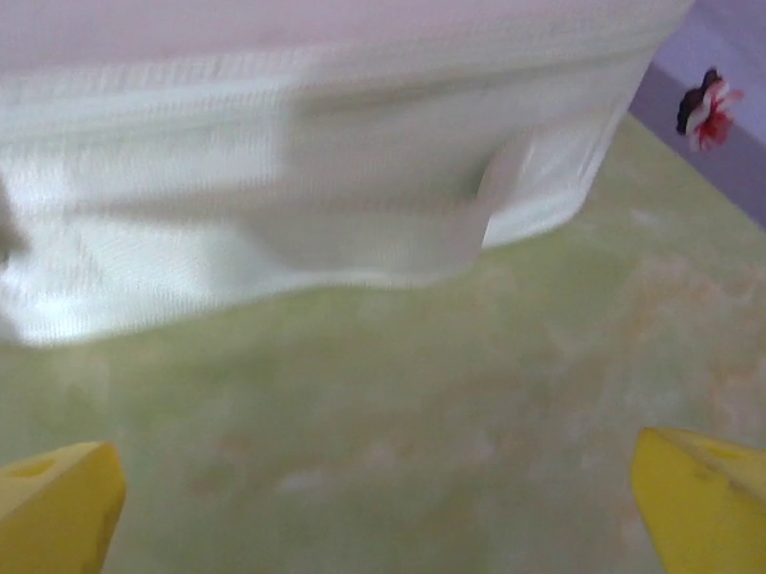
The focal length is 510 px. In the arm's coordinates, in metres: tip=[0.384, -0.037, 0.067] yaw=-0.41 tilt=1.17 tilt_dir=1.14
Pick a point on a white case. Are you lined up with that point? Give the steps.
White case: pixel (285, 181)
Going straight down, the gripper lands at: (370, 540)
Error right in the image ≈ -0.023 m
Error up in the image ≈ 0.073 m
Image right, in the arm's axes = (cos(yaw), sin(yaw)) = (cos(-0.41), sin(-0.41)) = (0.917, -0.399)
Image up, in the arm's axes = (-sin(yaw), cos(yaw)) = (0.399, 0.917)
Move = error right × image right + error up × image up = -0.023 × (0.917, -0.399) + 0.073 × (0.399, 0.917) = (0.008, 0.076) m
New position = tip + move = (0.384, -0.037) + (0.008, 0.076) = (0.392, 0.039) m
Length of the move = √(0.008² + 0.076²) = 0.076 m
Lined up (within 0.02 m)? 0.076 ≥ 0.02, so no
